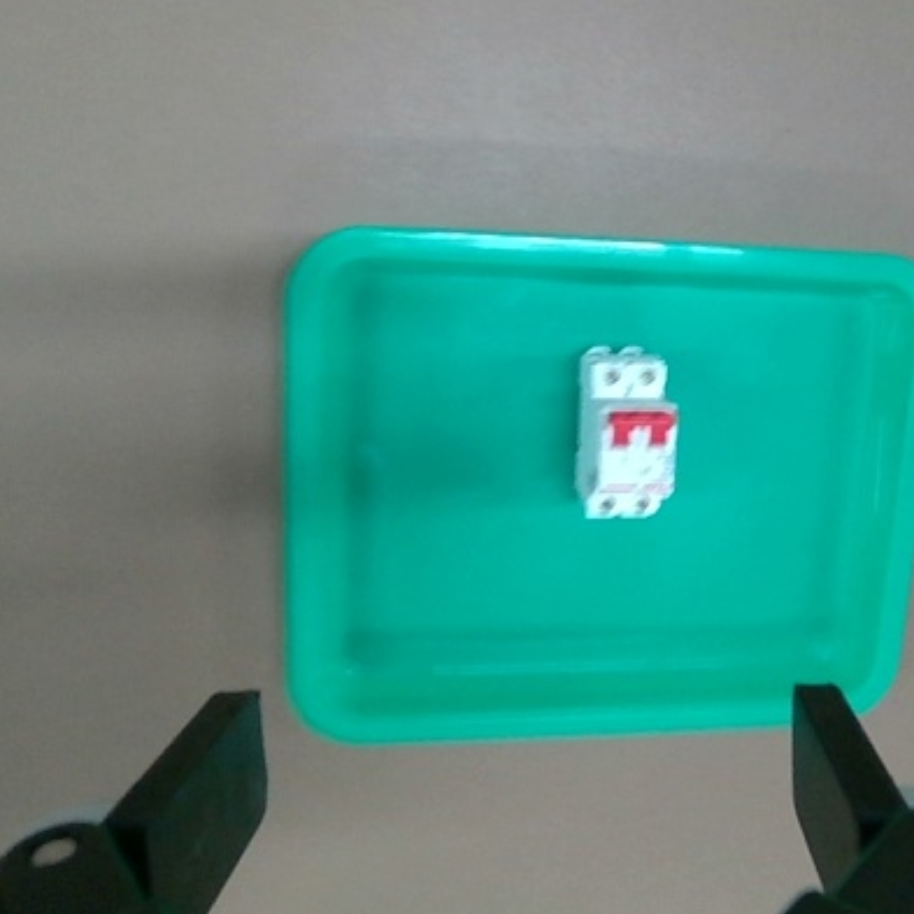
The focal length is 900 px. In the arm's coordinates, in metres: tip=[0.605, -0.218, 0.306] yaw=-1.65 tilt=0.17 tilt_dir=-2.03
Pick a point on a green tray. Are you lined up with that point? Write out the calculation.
Green tray: pixel (459, 605)
Spot straight below the gripper: (467, 389)
Offset right in the picture ≈ -0.009 m
Offset up in the picture ≈ -0.118 m
Picture right, in the arm's axes = (cos(yaw), sin(yaw)) = (cos(-1.65), sin(-1.65)) = (-0.079, -0.997)
Picture up, in the arm's axes = (-sin(yaw), cos(yaw)) = (0.997, -0.079)
Move = offset right × picture right + offset up × picture up = -0.009 × (-0.079, -0.997) + (-0.118) × (0.997, -0.079) = (-0.117, 0.018) m
Target = tip + move = (0.605, -0.218) + (-0.117, 0.018) = (0.488, -0.200) m
Distance to move = √((-0.117)² + 0.018²) = 0.118 m
Lined up (within 0.02 m)? 0.118 ≥ 0.02, so no
